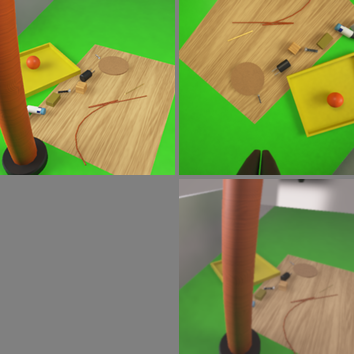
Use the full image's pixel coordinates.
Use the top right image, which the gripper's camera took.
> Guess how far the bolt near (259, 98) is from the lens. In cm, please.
44.9 cm.
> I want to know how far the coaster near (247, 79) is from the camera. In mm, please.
440 mm.
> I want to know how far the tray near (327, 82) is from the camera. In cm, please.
43.2 cm.
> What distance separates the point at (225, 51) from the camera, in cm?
43.1 cm.
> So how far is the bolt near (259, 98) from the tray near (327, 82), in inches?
7.9 in.
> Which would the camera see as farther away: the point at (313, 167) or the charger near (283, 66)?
The point at (313, 167).
